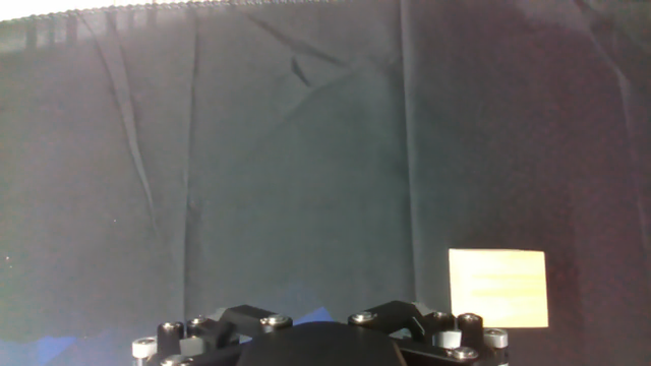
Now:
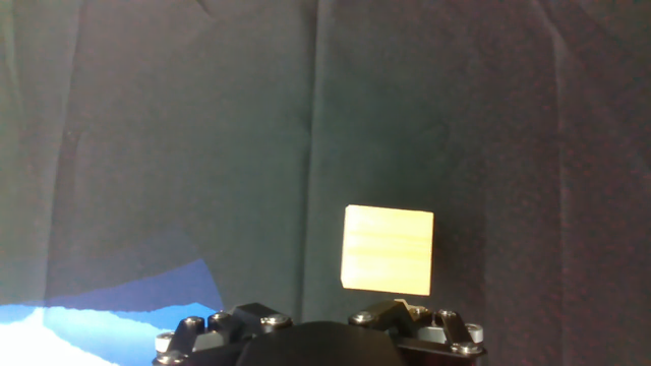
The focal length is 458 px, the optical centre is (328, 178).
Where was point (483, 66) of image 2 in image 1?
[559, 109]
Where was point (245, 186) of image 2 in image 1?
[354, 236]
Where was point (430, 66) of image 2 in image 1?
[510, 113]
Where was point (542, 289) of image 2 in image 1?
[635, 308]
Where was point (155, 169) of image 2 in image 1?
[272, 228]
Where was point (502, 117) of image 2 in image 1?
[582, 154]
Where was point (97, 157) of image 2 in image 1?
[219, 221]
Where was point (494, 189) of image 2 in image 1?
[582, 221]
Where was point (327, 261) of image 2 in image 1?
[436, 300]
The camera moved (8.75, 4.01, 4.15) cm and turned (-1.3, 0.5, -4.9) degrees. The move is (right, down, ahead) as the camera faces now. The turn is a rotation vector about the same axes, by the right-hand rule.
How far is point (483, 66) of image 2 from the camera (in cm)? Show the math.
Match in image 1: (559, 109)
Lens distortion: small
Corrected for the turn = (559, 109) rotated by (1.3, -0.5, 4.9) degrees = (560, 119)
Parallax in x = 560 - 483 = 77 px
Pixels from centre = 560 - 328 = 232 px
Depth = (focal length * move right - pixels from centre * move ahead) / parallax = (458 * 8.75 - 232 * 4.15) / 77 = (4007.5 - 962.8) / 77 = 3044.7 / 77 = 39.5 cm
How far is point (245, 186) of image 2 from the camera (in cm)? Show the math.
Match in image 1: (354, 236)
Lens distortion: small
Corrected for the turn = (354, 236) rotated by (1.3, -0.5, 4.9) degrees = (345, 227)
Parallax in x = 345 - 245 = 100 px
Pixels from centre = 345 - 328 = 17 px
Depth = (focal length * move right - pixels from centre * move ahead) / parallax = (458 * 8.75 - 17 * 4.15) / 100 = (4007.5 - 70.55) / 100 = 3936.95 / 100 = 39.4 cm
